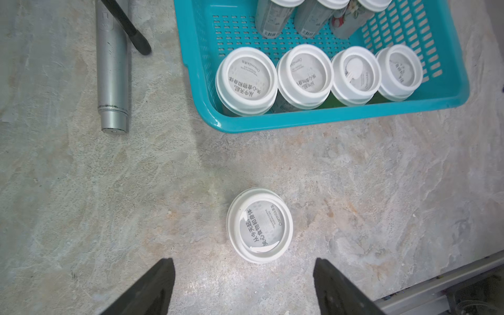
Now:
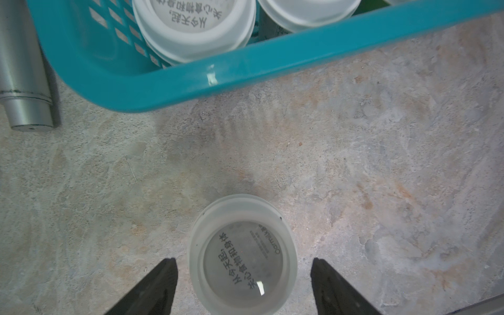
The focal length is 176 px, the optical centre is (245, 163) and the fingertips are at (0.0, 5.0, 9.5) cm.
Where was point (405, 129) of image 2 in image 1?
[352, 167]
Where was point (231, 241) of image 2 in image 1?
[254, 215]
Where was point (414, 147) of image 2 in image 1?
[357, 179]
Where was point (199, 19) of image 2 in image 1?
[249, 92]
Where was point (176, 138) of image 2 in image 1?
[209, 153]
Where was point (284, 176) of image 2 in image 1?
[279, 188]
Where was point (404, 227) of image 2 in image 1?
[353, 232]
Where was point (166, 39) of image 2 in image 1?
[233, 98]
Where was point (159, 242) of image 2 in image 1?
[187, 227]
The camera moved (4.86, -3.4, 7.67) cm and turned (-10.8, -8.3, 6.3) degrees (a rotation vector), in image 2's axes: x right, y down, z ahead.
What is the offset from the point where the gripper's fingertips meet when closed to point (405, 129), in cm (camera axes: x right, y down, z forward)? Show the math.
Same point in image 1: (352, 167)
Lens distortion: small
Corrected for the turn = (352, 167) rotated by (10.8, 8.3, -6.3) degrees = (391, 117)
Disparity in x = 391 - 405 = -14 px
Pixels from centre = 391 - 245 = 146 px
Depth = (focal length * move right - pixels from centre * move ahead) / disparity = (176 * 4.86 - 146 * 7.67) / (-14) = (855.36 - 1119.82) / (-14) = -264.46 / (-14) = 18.9 cm
Right of the camera ≈ 17.2 cm
Down from the camera ≈ -3.5 cm
From the fingertips = (right, down, depth) - fingertips = (17.2, -3.5, 18.9) - (0.0, 5.0, 9.5) = (17.2, -8.5, 9.4) cm
Is that point where the fingertips would close? no
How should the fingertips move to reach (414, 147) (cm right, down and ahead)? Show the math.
Same point in image 1: (357, 179)
Lens distortion: small
Corrected for the turn = (357, 179) rotated by (10.8, 8.3, -6.3) degrees = (397, 130)
Disparity in x = 397 - 414 = -17 px
Pixels from centre = 397 - 245 = 152 px
Depth = (focal length * move right - pixels from centre * move ahead) / disparity = (176 * 4.86 - 152 * 7.67) / (-17) = (855.36 - 1165.84) / (-17) = -310.48 / (-17) = 18.3 cm
Right of the camera = (x - centre x) * depth / focal length = (414 - 245) * 18.3 / 176 = 17.6 cm
Down from the camera = (y - centre y) * depth / focal length = (147 - 163) * 18.3 / 176 = -1.7 cm
From the fingertips = (right, down, depth) - fingertips = (17.6, -1.7, 18.3) - (0.0, 5.0, 9.5) = (17.6, -6.7, 8.8) cm
Is that point where the fingertips would close? no
